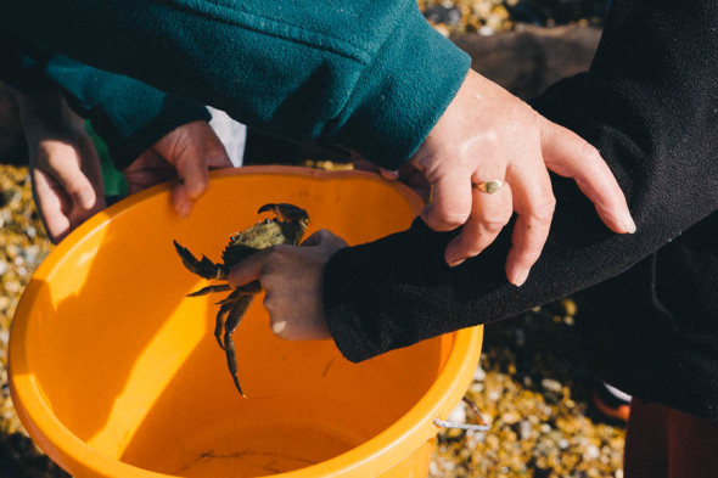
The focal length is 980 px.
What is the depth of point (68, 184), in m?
0.599
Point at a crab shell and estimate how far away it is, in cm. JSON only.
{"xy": [267, 232], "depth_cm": 61.8}
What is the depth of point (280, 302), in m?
0.531
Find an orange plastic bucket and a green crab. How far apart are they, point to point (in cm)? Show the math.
Orange plastic bucket: at (170, 360), depth ≈ 67.3 cm
Green crab: at (235, 254), depth ≈ 61.4 cm
Offset in the image plane ≈ 9.0 cm
Depth offset = 67.3 - 61.4 = 5.9 cm
Straight-line distance = √(offset in the image plane² + depth offset²) = √(9.0² + 5.9²) = 10.8 cm
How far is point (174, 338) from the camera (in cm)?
67.0
